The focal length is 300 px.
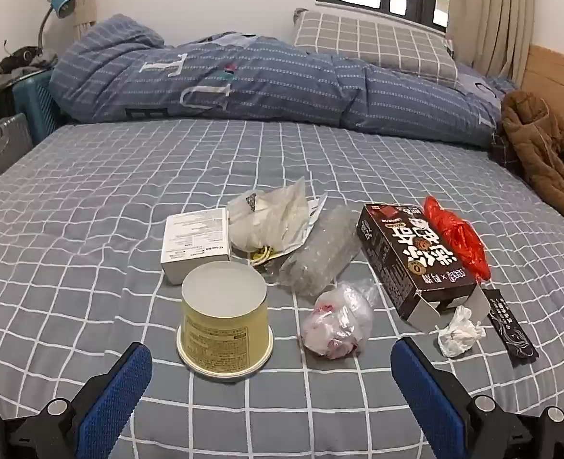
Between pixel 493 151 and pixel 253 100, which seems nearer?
pixel 253 100

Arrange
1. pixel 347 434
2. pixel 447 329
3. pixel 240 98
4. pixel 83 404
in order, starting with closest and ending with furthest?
pixel 83 404, pixel 347 434, pixel 447 329, pixel 240 98

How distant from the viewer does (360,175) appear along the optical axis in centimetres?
57.8

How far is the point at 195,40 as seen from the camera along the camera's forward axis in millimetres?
1053

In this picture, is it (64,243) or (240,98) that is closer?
(64,243)

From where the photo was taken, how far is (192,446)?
17.2cm

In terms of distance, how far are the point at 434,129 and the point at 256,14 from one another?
0.859 metres

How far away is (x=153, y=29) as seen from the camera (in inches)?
38.76

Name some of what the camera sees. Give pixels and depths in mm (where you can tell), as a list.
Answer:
- bed (81, 218): 388 mm
- upturned yellow cup (225, 324): 194 mm
- crumpled clear bag (338, 324)

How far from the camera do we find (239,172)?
0.542 meters

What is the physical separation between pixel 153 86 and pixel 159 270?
720mm

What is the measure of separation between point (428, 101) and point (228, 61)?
0.618 metres

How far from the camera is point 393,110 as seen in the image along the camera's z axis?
0.805m

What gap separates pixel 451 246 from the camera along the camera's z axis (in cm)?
33.4

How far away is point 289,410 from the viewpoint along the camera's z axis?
0.655ft

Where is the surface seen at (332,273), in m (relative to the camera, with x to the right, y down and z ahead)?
(0.052, 0.045, 0.303)

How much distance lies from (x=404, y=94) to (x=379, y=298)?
740 millimetres

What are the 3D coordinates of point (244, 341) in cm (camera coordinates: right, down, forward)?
(-2.8, 8.2, 20.6)
